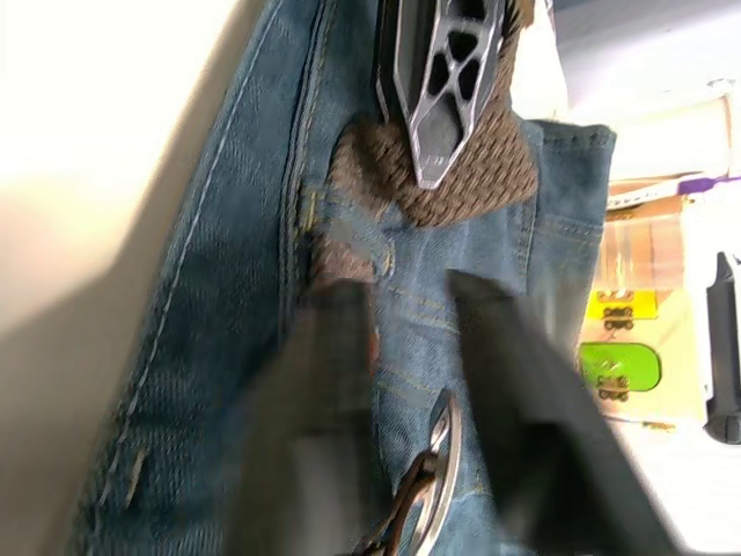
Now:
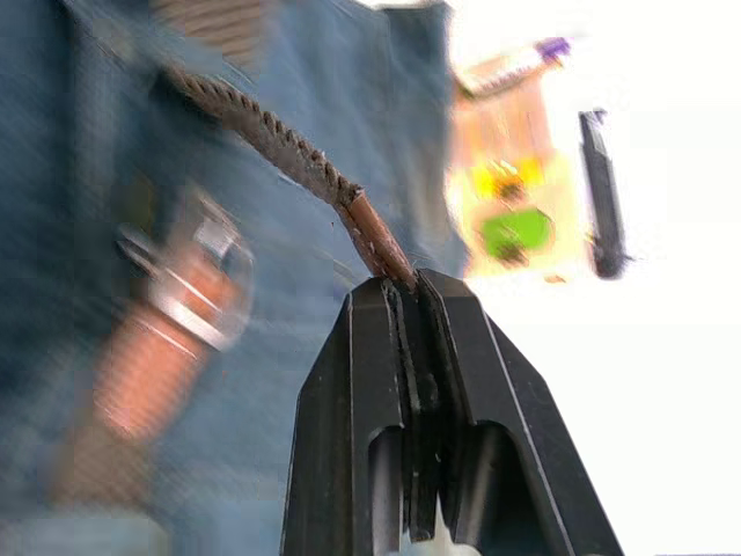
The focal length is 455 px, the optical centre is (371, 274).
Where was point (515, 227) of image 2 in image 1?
[619, 359]
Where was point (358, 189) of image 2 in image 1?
moved
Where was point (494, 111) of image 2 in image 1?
[621, 237]
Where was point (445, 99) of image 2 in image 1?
[598, 231]
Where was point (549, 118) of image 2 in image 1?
[684, 257]
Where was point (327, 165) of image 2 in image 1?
moved
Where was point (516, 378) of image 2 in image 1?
on the gripper
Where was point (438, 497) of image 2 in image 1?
on the gripper
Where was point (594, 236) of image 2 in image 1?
[709, 388]
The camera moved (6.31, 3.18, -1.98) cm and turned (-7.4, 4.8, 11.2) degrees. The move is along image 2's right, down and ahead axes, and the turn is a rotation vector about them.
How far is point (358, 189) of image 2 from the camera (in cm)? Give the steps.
Same point in image 1: it moved, so can't triangulate
Depth ≈ 8.7 cm
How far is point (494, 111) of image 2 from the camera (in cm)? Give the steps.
Same point in image 1: (621, 237)
Lens distortion: small
Without the rotation = (621, 237) rotated by (7.4, -4.8, -11.2) degrees = (562, 136)
Parallax in x = 562 − 494 = 68 px
Pixels from centre = 562 − 371 = 191 px
Depth = (focal length × move right − pixels from centre × move ahead) / parallax = (455 × 6.31 − 191 × (-1.98)) / 68 = (2871.05 − (-378.18)) / 68 = 3249.23 / 68 = 47.8 cm
